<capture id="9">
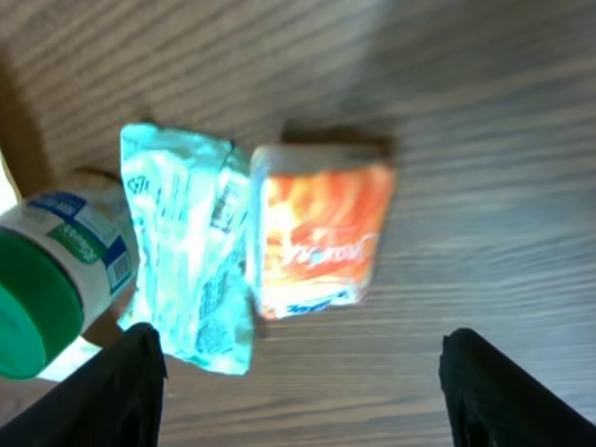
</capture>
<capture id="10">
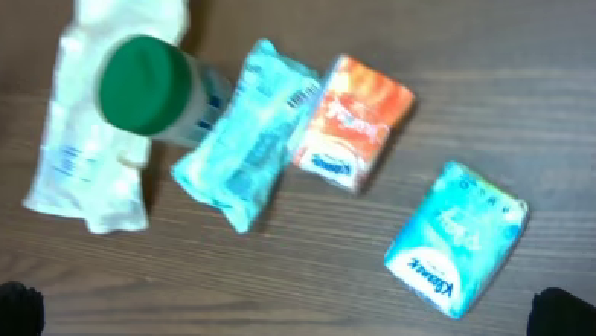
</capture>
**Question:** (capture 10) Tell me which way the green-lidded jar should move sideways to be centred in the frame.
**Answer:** Right.

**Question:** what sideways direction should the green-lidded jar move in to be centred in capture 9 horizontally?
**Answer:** Right.

